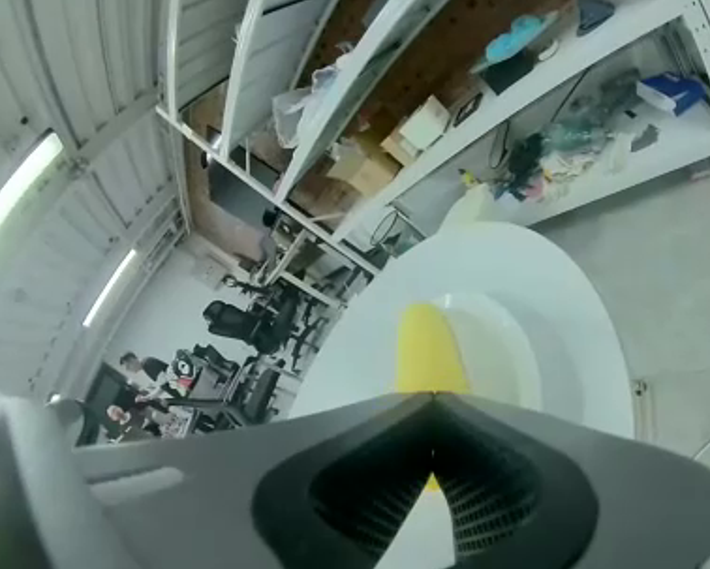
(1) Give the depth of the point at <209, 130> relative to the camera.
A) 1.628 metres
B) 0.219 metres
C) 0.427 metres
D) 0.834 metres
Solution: A
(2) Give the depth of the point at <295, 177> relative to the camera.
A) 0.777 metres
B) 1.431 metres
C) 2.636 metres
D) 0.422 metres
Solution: B
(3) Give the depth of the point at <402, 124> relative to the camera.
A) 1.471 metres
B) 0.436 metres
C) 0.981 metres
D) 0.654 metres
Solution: C
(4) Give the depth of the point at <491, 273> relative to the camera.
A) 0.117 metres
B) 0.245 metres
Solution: B
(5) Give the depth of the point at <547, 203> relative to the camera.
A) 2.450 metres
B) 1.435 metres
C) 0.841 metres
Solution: C
